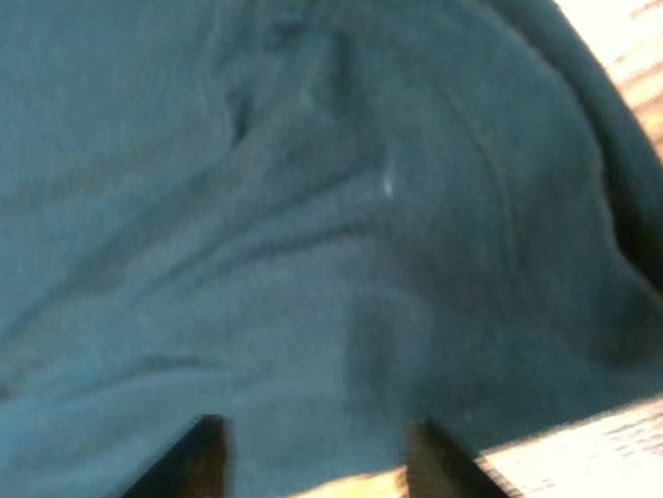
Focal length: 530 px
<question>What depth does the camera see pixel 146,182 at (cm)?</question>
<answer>The depth is 15.9 centimeters.</answer>
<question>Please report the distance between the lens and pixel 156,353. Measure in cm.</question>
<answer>The depth is 17.9 centimeters.</answer>
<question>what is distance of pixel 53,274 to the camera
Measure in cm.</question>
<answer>It's about 19.0 centimeters away.</answer>
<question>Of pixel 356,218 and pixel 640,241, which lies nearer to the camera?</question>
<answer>The nearer one is pixel 640,241.</answer>
